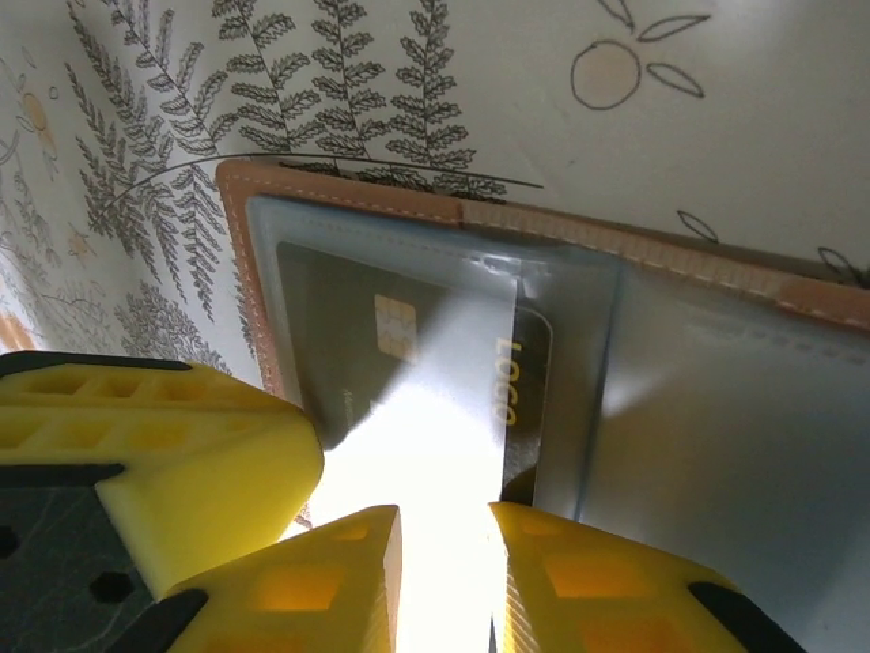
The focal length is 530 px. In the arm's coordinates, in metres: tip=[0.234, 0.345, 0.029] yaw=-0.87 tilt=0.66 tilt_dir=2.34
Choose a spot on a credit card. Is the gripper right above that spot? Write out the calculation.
Credit card: at (340, 325)
Going straight down, the gripper lands at: (474, 498)
Error right in the image ≈ -0.031 m
Error up in the image ≈ 0.028 m
Image right, in the arm's axes = (cos(yaw), sin(yaw)) = (cos(-0.87), sin(-0.87)) = (0.645, -0.764)
Image up, in the arm's axes = (-sin(yaw), cos(yaw)) = (0.764, 0.645)
Move = error right * image right + error up * image up = -0.031 * (0.645, -0.764) + 0.028 * (0.764, 0.645) = (0.001, 0.042) m
Goal = tip + move = (0.234, 0.345) + (0.001, 0.042) = (0.235, 0.387) m
Distance to move = sqrt(0.001^2 + 0.042^2) = 0.042 m
Lined up (within 0.02 m)? 0.042 >= 0.02, so no
